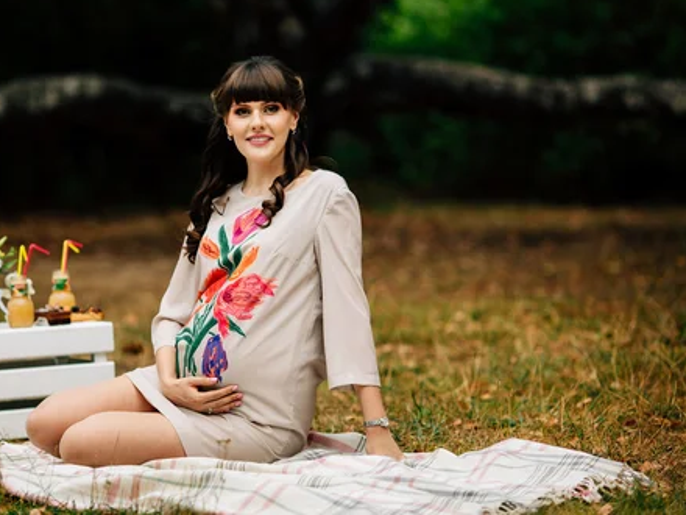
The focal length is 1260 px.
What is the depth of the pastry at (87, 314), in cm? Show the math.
Edges: (70, 315), (103, 313)
Actual span ≈ 14.6 cm
Span in pixels = √((103 - 70)² + (315 - 313)²) = 33 px
Depth = focal length · actual span / span in pixels = 1260 · 14.6 / 33 = 557.5 cm
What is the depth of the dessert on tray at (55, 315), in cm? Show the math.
Edges: (35, 316), (70, 317)
Actual span ≈ 15.2 cm
Span in pixels = √((70 - 35)² + (317 - 316)²) = 35 px
Depth = focal length · actual span / span in pixels = 1260 · 15.2 / 35 = 547.2 cm
